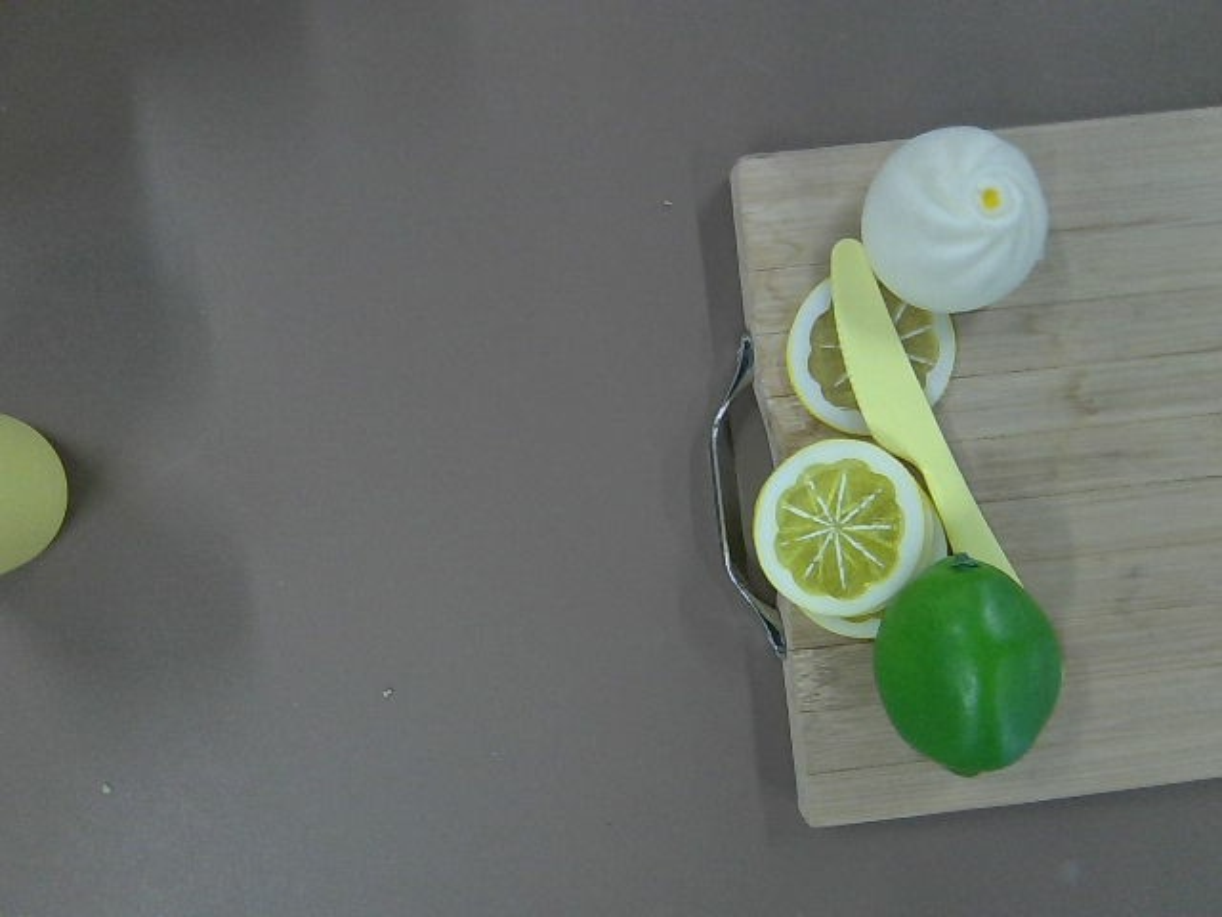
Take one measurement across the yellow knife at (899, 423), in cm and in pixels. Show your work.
Actual size ≈ 2.2 cm
Edges: (872, 436), (931, 409)
Apparent size = √((931 − 872)² + (436 − 409)²) = 65 px
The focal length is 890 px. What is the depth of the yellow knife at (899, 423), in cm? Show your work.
Distance from the camera = focal length × actual size / apparent size = 890 × 2.2 / 65 = 30.1 cm
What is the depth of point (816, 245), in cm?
31.2
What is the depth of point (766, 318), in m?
0.313
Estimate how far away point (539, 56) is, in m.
0.326
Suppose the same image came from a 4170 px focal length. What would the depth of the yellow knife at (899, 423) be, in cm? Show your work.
Distance from the camera = focal length × actual size / apparent size = 4170 × 2.2 / 65 = 141.1 cm
